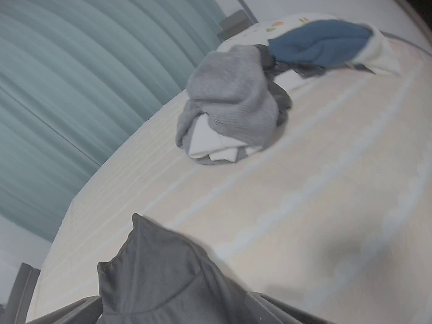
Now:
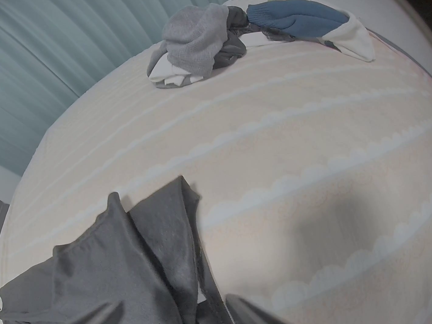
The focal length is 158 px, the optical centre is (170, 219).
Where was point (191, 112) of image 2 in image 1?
[278, 213]
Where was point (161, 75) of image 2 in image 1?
[205, 150]
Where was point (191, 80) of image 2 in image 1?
[247, 152]
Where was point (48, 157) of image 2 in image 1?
[76, 239]
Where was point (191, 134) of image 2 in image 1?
[295, 258]
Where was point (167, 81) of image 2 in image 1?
[213, 156]
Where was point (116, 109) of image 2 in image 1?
[149, 192]
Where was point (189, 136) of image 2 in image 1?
[293, 263]
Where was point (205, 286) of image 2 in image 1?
moved
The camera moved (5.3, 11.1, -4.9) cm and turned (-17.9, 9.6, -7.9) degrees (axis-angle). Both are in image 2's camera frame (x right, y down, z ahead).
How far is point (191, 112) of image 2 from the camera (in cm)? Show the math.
In image 1: (278, 213)
Lens distortion: too large to triangulate
Estimated depth ≈ 19.2 cm
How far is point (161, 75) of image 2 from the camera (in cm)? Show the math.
In image 1: (205, 150)
Lens distortion: too large to triangulate
Estimated depth ≈ 23.2 cm
